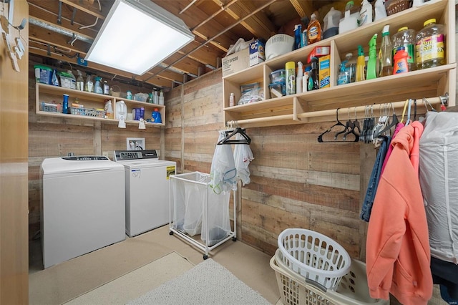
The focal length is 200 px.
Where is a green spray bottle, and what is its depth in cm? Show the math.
Location: (372, 59)
Edges: (371, 79), (374, 34)
Size in pixels = sqrt((374 - 371)^2 + (79 - 34)^2) = 45 px
True size ≈ 25.9 cm
Distance = focal length * true size / size in pixels = 200 * 25.9 / 45 = 115.1 cm
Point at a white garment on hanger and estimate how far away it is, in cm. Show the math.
Location: (222, 168)
Edges: (222, 131), (223, 190)
Size in pixels = sqrt((223 - 222)^2 + (190 - 131)^2) = 59 px
True size ≈ 51.7 cm
Distance = focal length * true size / size in pixels = 200 * 51.7 / 59 = 175.3 cm
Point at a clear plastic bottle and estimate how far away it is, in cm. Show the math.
Location: (386, 54)
Edges: (386, 25), (386, 75)
Size in pixels = 75 - 25 = 50 px
True size ≈ 28.4 cm
Distance = focal length * true size / size in pixels = 200 * 28.4 / 50 = 113.6 cm
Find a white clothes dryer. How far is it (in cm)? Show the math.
Location: (80, 206)
Edges: (63, 260), (94, 156)
Size in pixels = sqrt((94 - 63)^2 + (260 - 156)^2) = 109 px
True size ≈ 102.1 cm
Distance = focal length * true size / size in pixels = 200 * 102.1 / 109 = 187.3 cm
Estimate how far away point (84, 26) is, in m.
1.64
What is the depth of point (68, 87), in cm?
219.2
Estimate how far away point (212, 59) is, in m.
2.23
